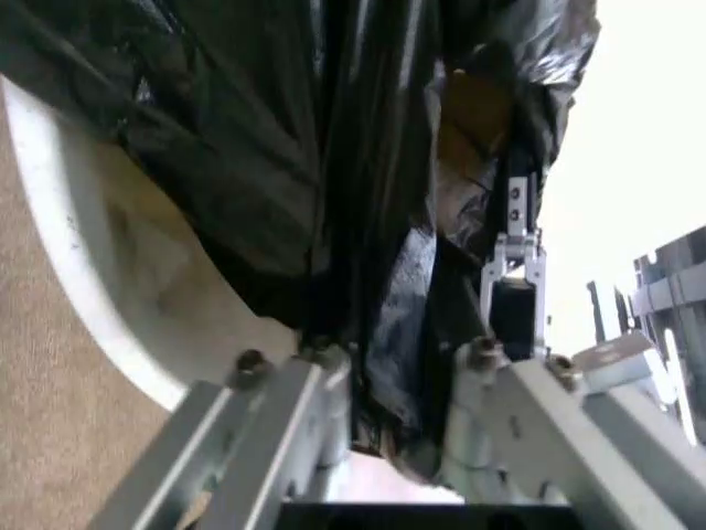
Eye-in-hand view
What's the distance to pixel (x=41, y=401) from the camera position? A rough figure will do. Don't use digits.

Forty-two centimetres

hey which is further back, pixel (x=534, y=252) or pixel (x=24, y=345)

Pixel (x=24, y=345)

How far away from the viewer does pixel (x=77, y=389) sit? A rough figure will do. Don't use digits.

Forty-six centimetres

